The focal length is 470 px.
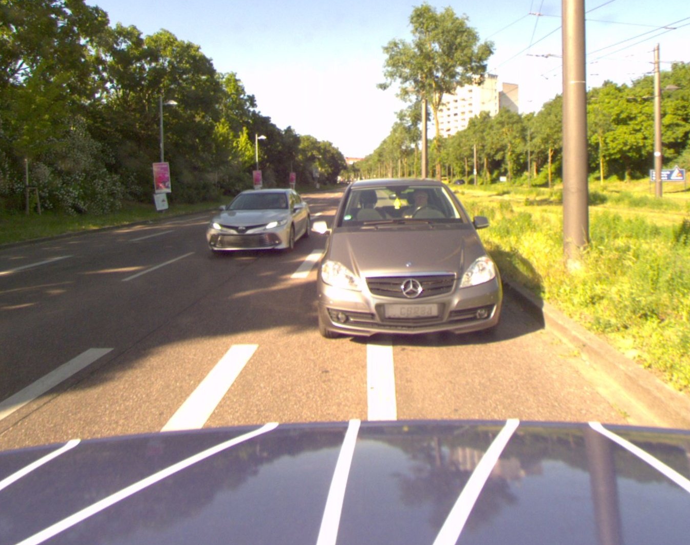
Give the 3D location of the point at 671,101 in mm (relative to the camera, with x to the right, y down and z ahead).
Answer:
(34263, -17687, 45780)

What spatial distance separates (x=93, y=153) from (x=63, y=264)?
53.6 feet

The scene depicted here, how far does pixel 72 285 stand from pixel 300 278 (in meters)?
4.02

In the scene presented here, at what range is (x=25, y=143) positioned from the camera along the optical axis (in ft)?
55.7

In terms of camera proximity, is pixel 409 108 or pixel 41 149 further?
pixel 409 108

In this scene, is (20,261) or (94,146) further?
(94,146)

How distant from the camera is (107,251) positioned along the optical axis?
12.7m

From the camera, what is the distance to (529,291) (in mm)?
6077

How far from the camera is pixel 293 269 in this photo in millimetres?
9323

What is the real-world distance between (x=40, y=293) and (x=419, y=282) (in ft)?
22.8

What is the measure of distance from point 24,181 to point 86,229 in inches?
149

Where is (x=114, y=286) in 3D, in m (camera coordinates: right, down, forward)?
(-3.97, 0.20, 8.35)

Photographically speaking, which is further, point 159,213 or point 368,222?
point 159,213

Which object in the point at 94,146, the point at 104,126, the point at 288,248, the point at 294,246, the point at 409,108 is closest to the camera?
the point at 288,248

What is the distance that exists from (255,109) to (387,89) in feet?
128

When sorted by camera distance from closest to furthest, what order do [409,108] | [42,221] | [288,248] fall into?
[288,248] → [42,221] → [409,108]

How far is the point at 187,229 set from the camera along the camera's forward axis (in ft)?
60.1

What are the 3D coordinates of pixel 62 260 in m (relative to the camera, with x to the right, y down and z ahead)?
(-6.81, -0.35, 11.61)

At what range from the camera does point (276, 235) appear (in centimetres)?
998

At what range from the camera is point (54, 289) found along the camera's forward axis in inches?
325

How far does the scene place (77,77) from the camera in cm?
2264

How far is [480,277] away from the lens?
445 centimetres

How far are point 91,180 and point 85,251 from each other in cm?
1423
